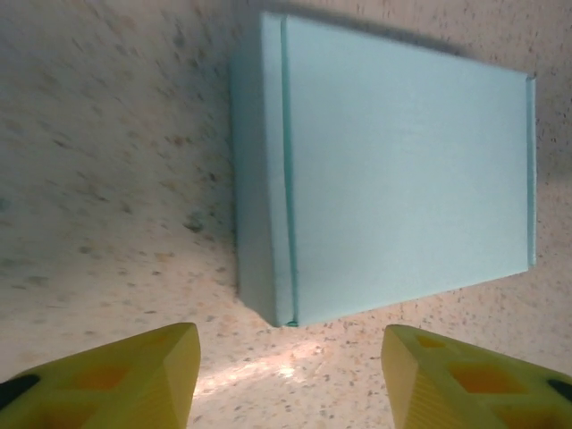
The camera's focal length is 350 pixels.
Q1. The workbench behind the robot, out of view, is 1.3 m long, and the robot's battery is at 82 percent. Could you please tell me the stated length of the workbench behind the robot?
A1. The workbench is stated to be 1.3 m long.

Q2. The paper box @ 402,179 is how far from the camera? A rough figure will do.
A2. Roughly 137 millimetres

Q3. Which is nearer to us in this shot, the point at 267,293 or the point at 410,167?
A3. The point at 267,293

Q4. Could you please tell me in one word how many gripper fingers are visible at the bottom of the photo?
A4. Two

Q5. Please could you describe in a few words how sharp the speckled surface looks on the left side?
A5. Somewhat blurry.

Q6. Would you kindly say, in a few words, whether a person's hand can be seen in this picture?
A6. No, none visible.

